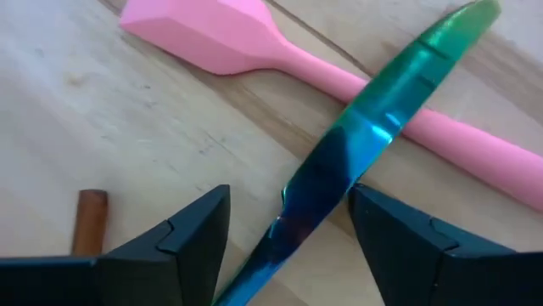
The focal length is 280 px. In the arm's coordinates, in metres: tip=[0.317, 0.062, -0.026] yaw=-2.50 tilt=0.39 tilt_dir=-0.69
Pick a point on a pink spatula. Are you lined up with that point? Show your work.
Pink spatula: pixel (221, 31)
Spot straight below the gripper: (296, 198)
Offset right in the image ≈ -0.026 m
Offset up in the image ≈ 0.059 m
Image right, in the arm's axes = (cos(yaw), sin(yaw)) = (cos(-2.50), sin(-2.50)) = (-0.801, -0.598)
Image up, in the arm's axes = (-sin(yaw), cos(yaw)) = (0.598, -0.801)
Move = offset right × image right + offset up × image up = -0.026 × (-0.801, -0.598) + 0.059 × (0.598, -0.801) = (0.056, -0.032) m
New position = tip + move = (0.317, 0.062) + (0.056, -0.032) = (0.373, 0.030) m
Length of the move = √(0.056² + (-0.032)²) = 0.064 m
Lined up (within 0.02 m)? 0.064 ≥ 0.02, so no
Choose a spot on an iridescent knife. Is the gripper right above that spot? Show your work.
Iridescent knife: pixel (339, 161)
Spot straight below the gripper: (296, 198)
Offset right in the image ≈ 0.013 m
Offset up in the image ≈ 0.015 m
Image right, in the arm's axes = (cos(yaw), sin(yaw)) = (cos(-2.50), sin(-2.50)) = (-0.801, -0.598)
Image up, in the arm's axes = (-sin(yaw), cos(yaw)) = (0.598, -0.801)
Move = offset right × image right + offset up × image up = 0.013 × (-0.801, -0.598) + 0.015 × (0.598, -0.801) = (-0.001, -0.020) m
New position = tip + move = (0.317, 0.062) + (-0.001, -0.020) = (0.316, 0.042) m
Length of the move = √((-0.001)² + (-0.020)²) = 0.02002 m
Lined up (within 0.02 m)? 0.02002 ≥ 0.02, so no
